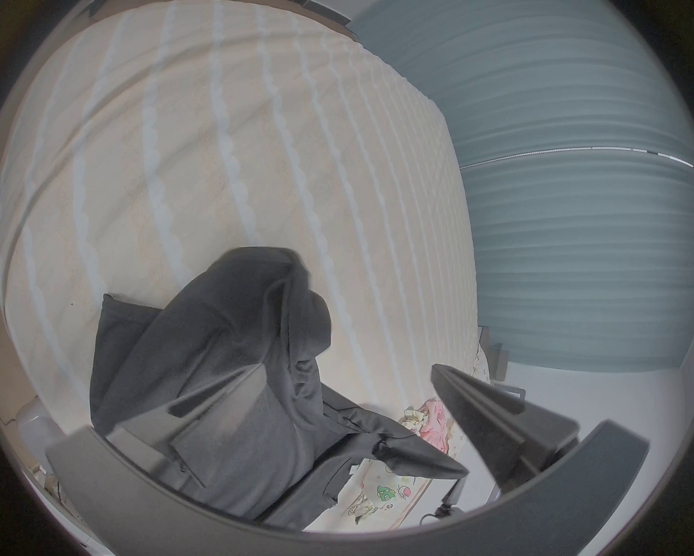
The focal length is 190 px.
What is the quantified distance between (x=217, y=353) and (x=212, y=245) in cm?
9.5

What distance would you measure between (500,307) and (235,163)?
178.8 centimetres

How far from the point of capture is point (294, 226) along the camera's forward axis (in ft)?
0.665

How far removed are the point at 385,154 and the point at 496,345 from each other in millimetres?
1941

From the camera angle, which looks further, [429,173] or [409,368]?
[429,173]

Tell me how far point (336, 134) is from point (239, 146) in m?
0.155

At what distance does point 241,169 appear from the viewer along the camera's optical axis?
159 millimetres

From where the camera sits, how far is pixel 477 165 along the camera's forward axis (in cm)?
96.2

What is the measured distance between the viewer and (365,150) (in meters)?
0.289

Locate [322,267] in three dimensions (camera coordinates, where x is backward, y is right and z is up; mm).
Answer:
(-230, -29, 12)

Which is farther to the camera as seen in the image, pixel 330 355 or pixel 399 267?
pixel 399 267

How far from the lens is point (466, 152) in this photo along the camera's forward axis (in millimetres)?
961

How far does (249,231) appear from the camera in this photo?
169 mm

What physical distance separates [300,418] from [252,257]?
0.197 meters

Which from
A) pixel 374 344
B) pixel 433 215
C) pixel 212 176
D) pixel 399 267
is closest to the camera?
pixel 212 176

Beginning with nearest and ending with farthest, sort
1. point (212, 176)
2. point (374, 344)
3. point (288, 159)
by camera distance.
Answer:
point (212, 176), point (288, 159), point (374, 344)

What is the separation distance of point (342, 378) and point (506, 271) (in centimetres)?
147.6

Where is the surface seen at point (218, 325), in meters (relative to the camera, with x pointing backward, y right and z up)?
(-0.143, -0.112, -0.043)

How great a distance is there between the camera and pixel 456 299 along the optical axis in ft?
2.179

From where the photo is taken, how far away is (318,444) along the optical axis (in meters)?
0.221

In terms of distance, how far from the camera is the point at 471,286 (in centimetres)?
88.4

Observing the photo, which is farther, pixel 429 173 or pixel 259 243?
pixel 429 173

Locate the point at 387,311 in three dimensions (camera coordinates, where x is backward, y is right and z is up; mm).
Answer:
(-330, 75, -62)
